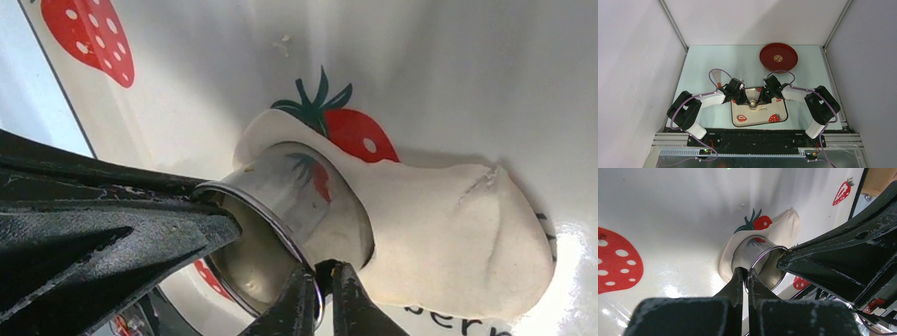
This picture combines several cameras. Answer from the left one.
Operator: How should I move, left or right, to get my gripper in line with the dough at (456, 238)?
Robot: right
